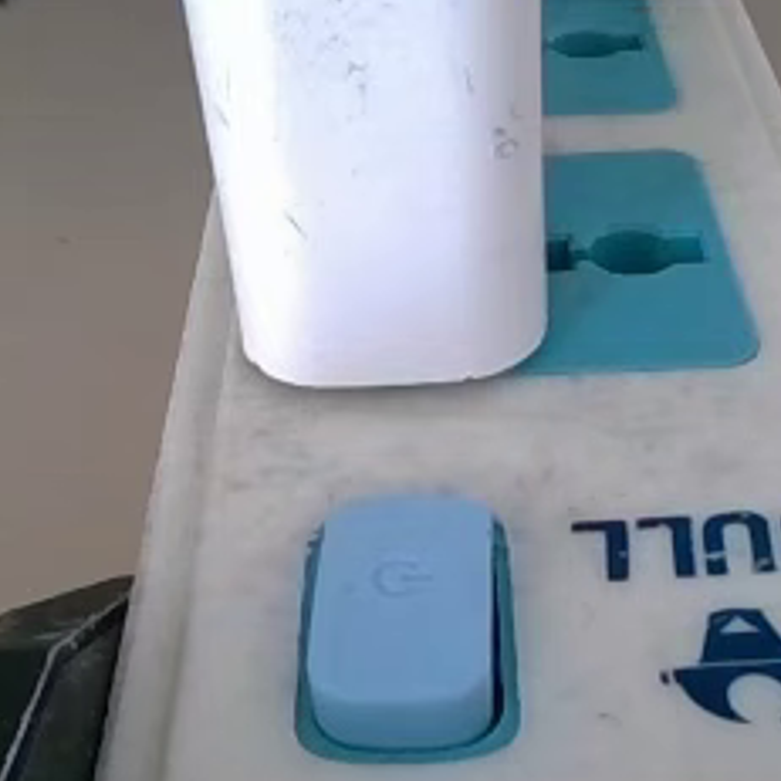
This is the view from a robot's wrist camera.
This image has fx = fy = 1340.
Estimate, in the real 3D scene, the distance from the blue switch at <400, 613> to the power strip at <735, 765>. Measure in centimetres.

Around 2.0 cm

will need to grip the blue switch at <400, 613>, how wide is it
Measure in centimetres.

Around 1.1 cm

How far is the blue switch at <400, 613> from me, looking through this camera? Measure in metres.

Around 0.076 m

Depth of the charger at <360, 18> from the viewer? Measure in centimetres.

Around 8.0 cm

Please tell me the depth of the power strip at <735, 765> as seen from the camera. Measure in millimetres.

Around 72 mm

